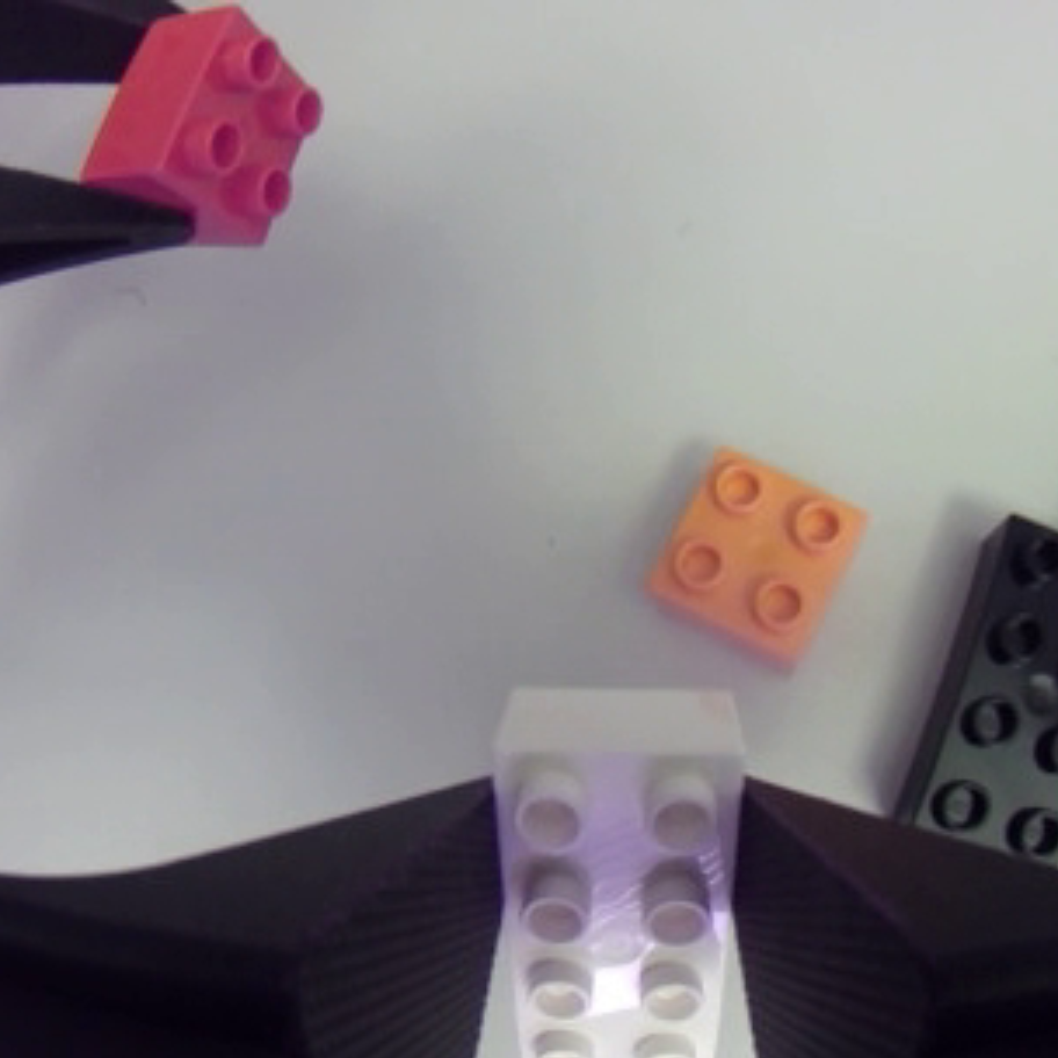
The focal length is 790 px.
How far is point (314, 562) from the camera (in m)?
0.177
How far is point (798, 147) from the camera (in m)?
0.185
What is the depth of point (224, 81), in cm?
9.0
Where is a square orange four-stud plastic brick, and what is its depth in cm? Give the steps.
Pixel: (753, 558)
Edge pixels: (720, 628), (794, 479)
Size in pixels = sqrt((794 - 720)^2 + (628 - 479)^2) = 166 px
True size ≈ 3.1 cm
Distance = focal length * true size / size in pixels = 790 * 3.1 / 166 = 14.8 cm
